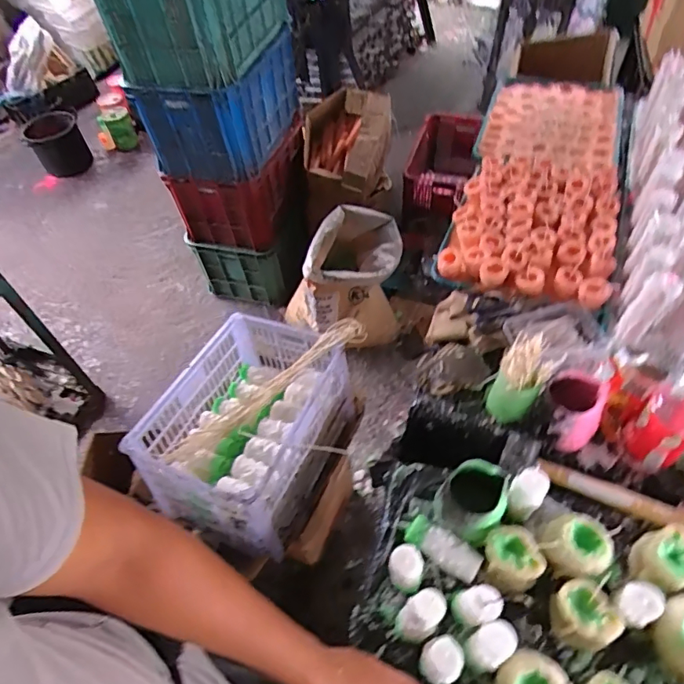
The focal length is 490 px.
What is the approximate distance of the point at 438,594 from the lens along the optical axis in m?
0.591

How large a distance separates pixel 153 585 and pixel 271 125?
1363mm

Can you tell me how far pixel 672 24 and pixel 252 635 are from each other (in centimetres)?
175.3

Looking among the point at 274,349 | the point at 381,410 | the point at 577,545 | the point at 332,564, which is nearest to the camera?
the point at 577,545

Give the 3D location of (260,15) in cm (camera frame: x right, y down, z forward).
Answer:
(-22.2, -88.3, 133.5)

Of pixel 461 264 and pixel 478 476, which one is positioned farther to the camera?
pixel 461 264

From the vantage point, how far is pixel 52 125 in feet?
7.134

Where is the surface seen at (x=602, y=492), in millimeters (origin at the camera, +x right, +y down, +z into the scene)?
(382, 220, 724)

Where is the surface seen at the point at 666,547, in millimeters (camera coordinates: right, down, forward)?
(410, 260, 624)

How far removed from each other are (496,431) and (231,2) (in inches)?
50.50

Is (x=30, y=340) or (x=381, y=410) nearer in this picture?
(x=381, y=410)

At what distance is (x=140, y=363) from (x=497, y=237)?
1301mm

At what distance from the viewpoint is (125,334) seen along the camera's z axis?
5.945ft

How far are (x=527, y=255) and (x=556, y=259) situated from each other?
0.176 feet

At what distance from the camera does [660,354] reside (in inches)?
34.39

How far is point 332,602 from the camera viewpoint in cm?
133.5

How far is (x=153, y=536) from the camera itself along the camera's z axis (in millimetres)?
430

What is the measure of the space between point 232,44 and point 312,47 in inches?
46.99

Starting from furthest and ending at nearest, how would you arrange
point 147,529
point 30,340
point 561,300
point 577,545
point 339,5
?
point 339,5
point 30,340
point 561,300
point 577,545
point 147,529

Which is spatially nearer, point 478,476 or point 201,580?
point 201,580

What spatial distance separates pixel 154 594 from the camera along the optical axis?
1.429 feet

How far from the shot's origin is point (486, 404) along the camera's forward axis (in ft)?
2.718

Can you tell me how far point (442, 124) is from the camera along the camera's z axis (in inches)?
80.56
